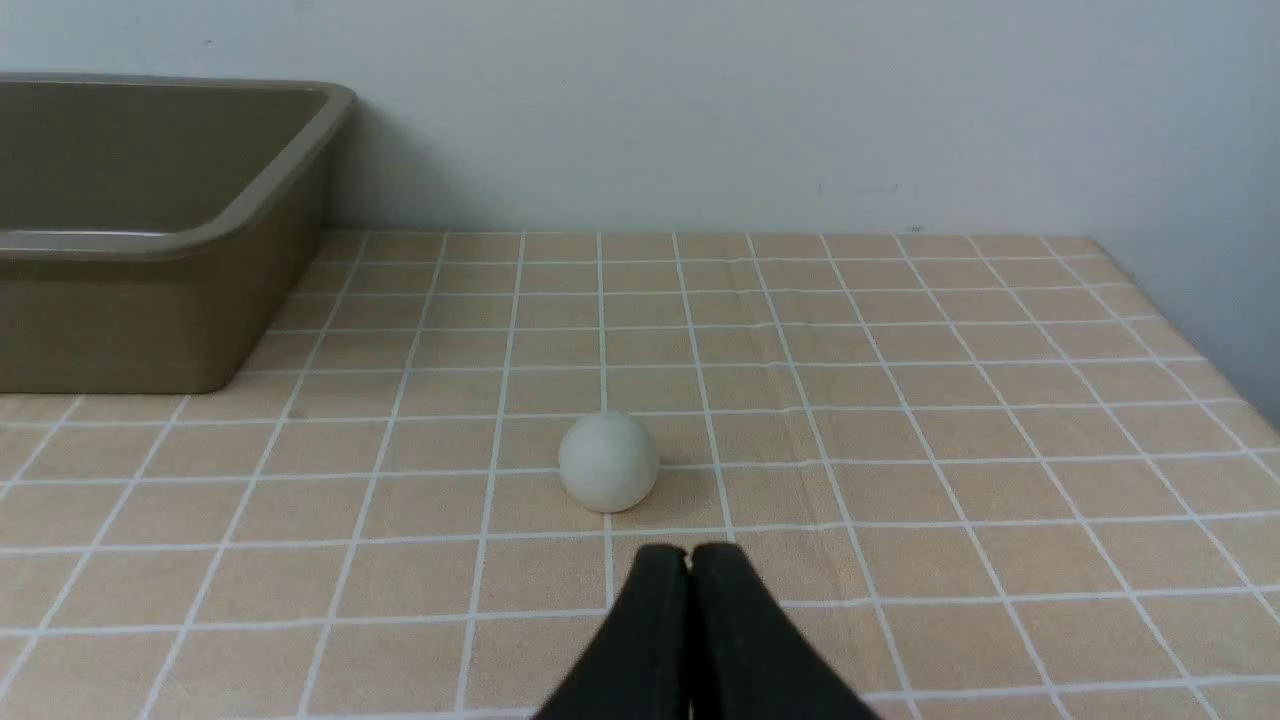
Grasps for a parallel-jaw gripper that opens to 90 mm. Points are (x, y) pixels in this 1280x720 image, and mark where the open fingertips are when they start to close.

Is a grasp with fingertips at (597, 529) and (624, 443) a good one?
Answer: Yes

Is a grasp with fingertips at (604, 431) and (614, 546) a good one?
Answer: Yes

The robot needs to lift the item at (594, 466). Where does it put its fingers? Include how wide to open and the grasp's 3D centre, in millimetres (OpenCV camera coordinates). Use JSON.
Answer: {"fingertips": [[511, 486], [704, 491]], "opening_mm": 76, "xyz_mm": [-20, 44, 356]}

